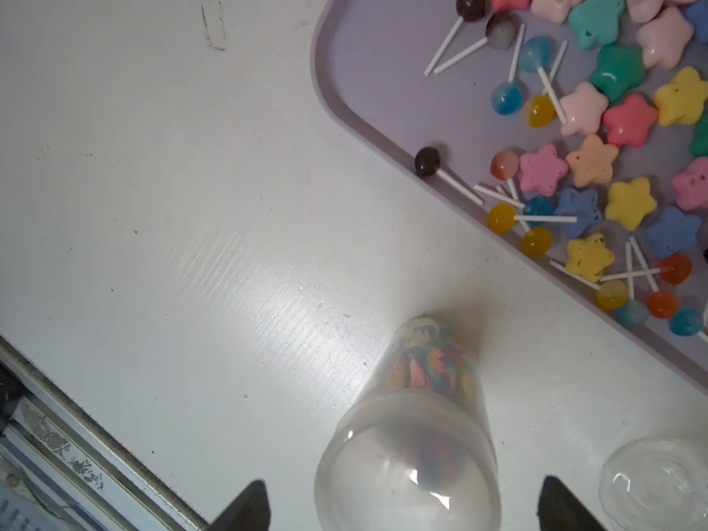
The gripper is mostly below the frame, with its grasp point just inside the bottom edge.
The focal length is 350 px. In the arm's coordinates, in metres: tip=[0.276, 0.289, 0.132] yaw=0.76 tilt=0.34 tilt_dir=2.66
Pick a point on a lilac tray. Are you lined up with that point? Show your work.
Lilac tray: pixel (378, 40)
Spot straight below the gripper: (419, 362)
Error right in the picture: about -0.025 m
Error up in the picture: about 0.168 m
Picture right, in the arm's axes = (cos(yaw), sin(yaw)) = (cos(0.76), sin(0.76)) = (0.725, 0.689)
Picture up, in the arm's axes = (-sin(yaw), cos(yaw)) = (-0.689, 0.725)
Move = error right * picture right + error up * picture up = -0.025 * (0.725, 0.689) + 0.168 * (-0.689, 0.725) = (-0.134, 0.105) m
New position = tip + move = (0.276, 0.289) + (-0.134, 0.105) = (0.142, 0.394) m
Distance to move = sqrt((-0.134)^2 + 0.105^2) = 0.170 m
Lined up (within 0.02 m)? 0.170 >= 0.02, so no
